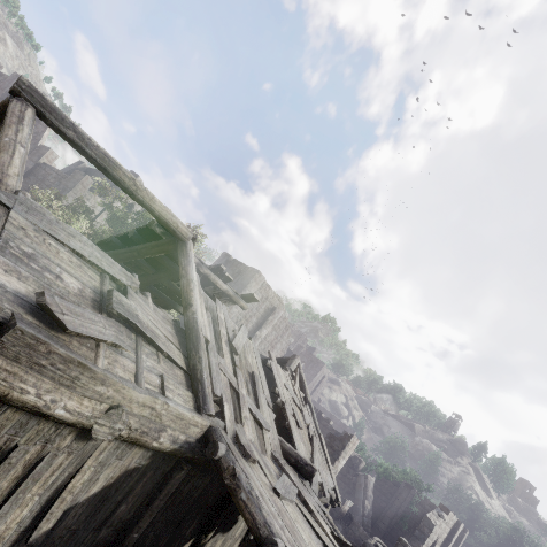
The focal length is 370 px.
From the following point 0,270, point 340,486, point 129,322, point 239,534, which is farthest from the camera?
point 340,486

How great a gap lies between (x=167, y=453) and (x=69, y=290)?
3421mm

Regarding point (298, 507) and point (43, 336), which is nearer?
point (43, 336)

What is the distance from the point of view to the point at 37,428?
458cm

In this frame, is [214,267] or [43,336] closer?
[43,336]

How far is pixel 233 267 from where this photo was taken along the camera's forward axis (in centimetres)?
3592

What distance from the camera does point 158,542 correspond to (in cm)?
722

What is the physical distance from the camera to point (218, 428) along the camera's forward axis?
7.34 m

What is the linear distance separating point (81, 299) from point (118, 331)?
80 centimetres

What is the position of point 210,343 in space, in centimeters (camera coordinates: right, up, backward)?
(-154, -171, -881)

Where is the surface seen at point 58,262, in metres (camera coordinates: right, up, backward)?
(-3.27, 0.15, -5.38)

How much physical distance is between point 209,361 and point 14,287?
15.2 ft

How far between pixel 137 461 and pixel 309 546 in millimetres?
3473

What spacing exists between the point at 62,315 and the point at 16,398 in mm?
1093

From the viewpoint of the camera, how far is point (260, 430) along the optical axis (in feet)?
30.3

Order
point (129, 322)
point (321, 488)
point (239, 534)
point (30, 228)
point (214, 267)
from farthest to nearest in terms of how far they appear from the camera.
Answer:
1. point (321, 488)
2. point (214, 267)
3. point (239, 534)
4. point (129, 322)
5. point (30, 228)

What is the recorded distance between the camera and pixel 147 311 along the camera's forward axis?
7.02 meters

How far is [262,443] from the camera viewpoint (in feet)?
29.5

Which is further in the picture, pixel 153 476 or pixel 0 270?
pixel 153 476

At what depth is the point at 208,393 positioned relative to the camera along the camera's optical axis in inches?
290

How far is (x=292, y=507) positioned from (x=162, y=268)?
848cm

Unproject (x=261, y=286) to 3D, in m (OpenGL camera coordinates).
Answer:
(-1.25, -1.34, -34.87)

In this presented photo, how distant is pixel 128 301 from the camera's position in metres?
6.29
